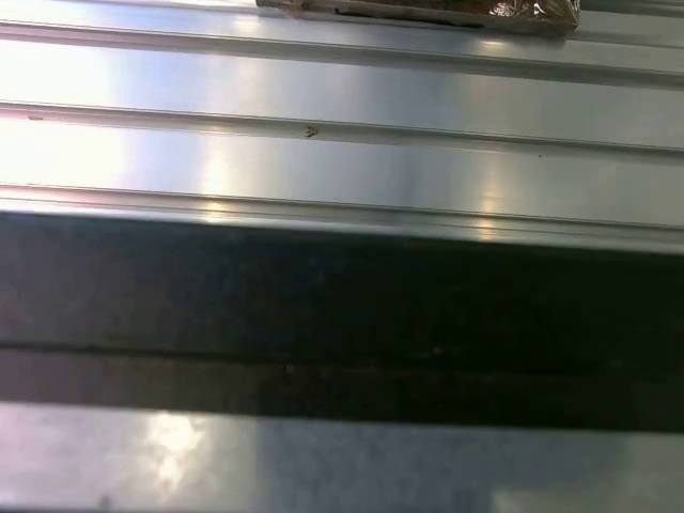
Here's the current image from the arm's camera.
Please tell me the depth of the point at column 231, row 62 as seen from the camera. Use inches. 8.2 inches.
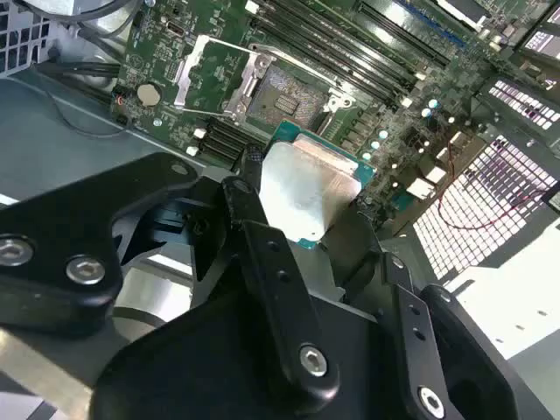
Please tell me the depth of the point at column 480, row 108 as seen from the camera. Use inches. 12.1 inches.
